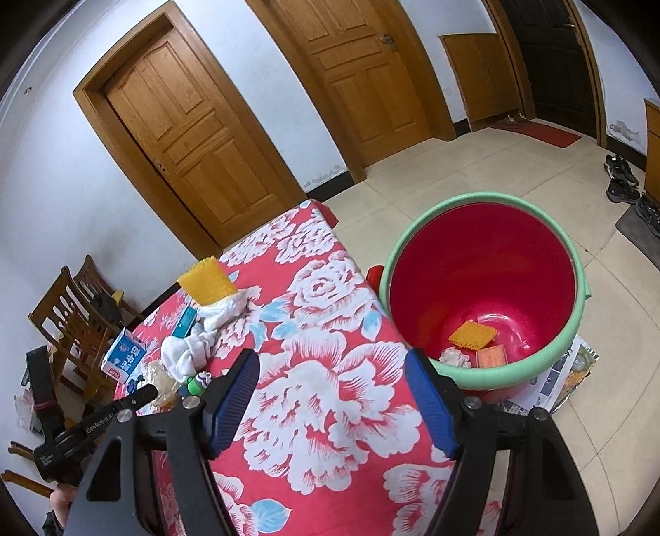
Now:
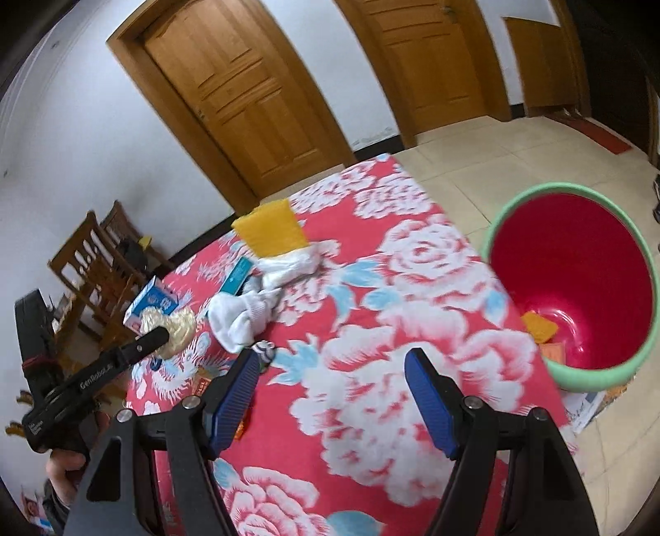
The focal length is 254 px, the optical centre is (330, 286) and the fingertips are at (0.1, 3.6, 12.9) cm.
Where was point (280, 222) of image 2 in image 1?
[211, 275]
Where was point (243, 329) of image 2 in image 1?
[186, 363]
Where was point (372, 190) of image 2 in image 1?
[291, 237]
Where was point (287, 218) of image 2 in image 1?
[216, 272]
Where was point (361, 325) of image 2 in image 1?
[270, 352]
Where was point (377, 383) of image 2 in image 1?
[279, 396]
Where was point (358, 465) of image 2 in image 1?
[268, 461]
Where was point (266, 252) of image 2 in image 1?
[204, 302]
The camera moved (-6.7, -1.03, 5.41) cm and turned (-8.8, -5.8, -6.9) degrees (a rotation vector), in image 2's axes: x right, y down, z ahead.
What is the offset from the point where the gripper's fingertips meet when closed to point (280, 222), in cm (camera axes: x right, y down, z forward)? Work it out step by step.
In image 1: (211, 275)
Lens distortion: too large to triangulate
Depth by eye ≈ 26.3 cm
Right of the camera ≈ -5.4 cm
Down from the camera ≈ -7.0 cm
Offset = (right, down, depth) - fingertips = (-5.4, -7.0, 26.3) - (0.1, 3.6, 12.9) = (-5.5, -10.6, 13.4) cm
Between the fingers? no
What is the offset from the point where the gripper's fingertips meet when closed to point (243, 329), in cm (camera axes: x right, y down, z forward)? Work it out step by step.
In image 1: (186, 363)
Lens distortion: too large to triangulate
Depth by eye ≈ 22.3 cm
Right of the camera ≈ -8.1 cm
Down from the camera ≈ 4.0 cm
Offset = (right, down, depth) - fingertips = (-8.1, 4.0, 22.3) - (0.1, 3.6, 12.9) = (-8.2, 0.4, 9.4) cm
Between the fingers? no
